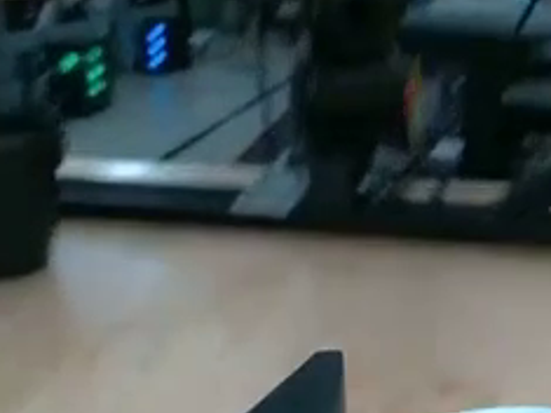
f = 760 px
1. What distance separates the spot at 456,285 from the camera? Measure in cm.
52.3 centimetres
2. What's the camera depth reading for the spot at 80,339? Measure in cm.
46.7 centimetres
3. the camera and the spot at 545,123 less than 40 centimetres apart? (yes/no)
No
4. Between the spot at 172,71 and the spot at 472,397, how far is it? Measure in cm.
540.5 centimetres
